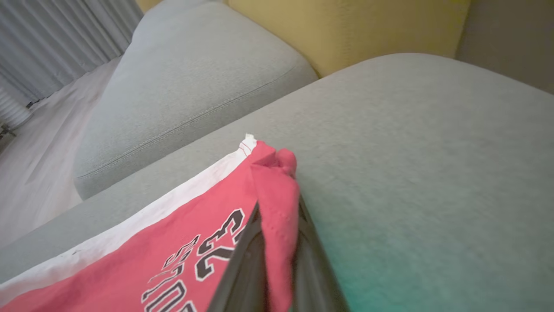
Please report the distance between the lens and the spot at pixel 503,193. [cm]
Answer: approx. 13.9 cm
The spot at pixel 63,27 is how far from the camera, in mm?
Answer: approx. 2296 mm
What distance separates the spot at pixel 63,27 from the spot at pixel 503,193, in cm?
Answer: approx. 379.2 cm
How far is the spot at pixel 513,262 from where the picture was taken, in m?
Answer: approx. 0.115 m
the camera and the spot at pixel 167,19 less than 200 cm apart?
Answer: yes
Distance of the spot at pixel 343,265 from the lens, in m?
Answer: approx. 0.135 m
